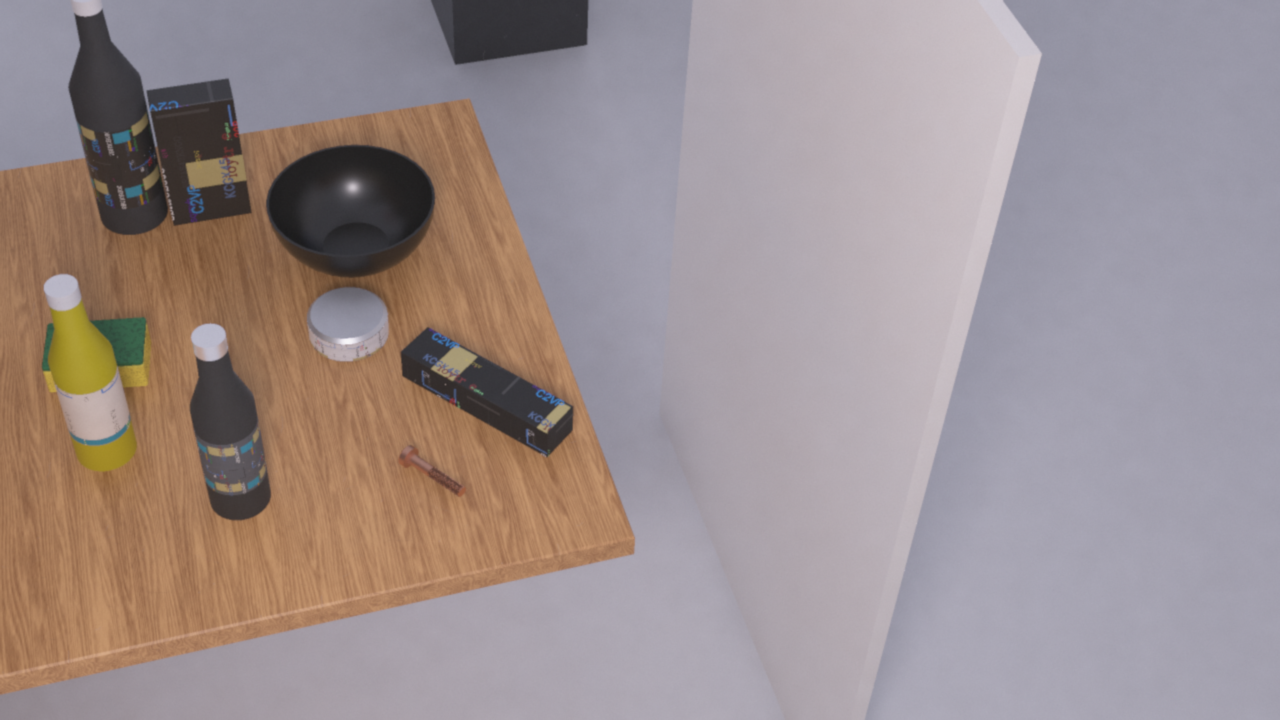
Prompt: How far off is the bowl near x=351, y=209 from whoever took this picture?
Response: 1.99 m.

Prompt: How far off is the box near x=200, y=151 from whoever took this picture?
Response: 1.91 m.

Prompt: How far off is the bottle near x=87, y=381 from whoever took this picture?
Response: 1.63 m.

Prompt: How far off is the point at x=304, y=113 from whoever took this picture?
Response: 3.20 m.

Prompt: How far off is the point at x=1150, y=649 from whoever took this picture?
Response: 2.47 m.

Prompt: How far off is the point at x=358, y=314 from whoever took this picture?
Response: 1.84 m.

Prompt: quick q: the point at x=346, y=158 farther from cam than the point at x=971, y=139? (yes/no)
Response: Yes.

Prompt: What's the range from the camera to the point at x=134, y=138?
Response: 1.87 m.

